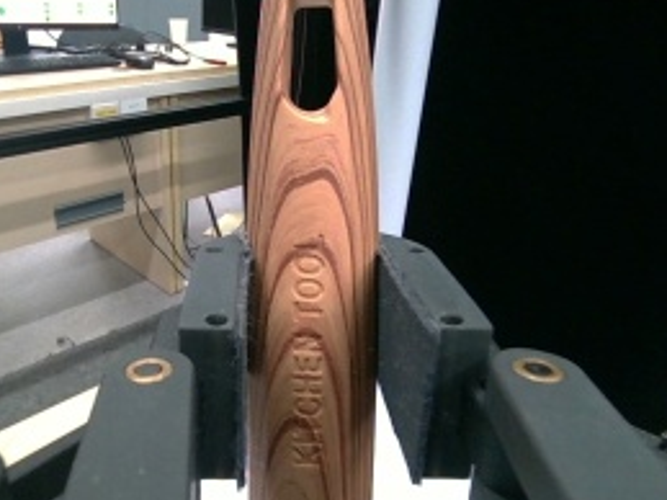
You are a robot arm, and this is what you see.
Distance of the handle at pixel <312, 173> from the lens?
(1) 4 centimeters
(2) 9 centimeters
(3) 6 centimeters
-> 2
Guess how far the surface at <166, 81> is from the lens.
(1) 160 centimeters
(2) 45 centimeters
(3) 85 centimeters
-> 1
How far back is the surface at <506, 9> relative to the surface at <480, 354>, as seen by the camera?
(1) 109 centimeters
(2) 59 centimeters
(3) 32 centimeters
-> 1
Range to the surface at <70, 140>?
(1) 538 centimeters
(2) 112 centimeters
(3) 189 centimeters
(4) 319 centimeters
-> 2
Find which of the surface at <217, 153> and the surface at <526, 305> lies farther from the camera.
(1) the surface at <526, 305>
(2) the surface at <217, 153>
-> 2
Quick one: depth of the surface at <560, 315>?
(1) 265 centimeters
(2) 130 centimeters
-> 2
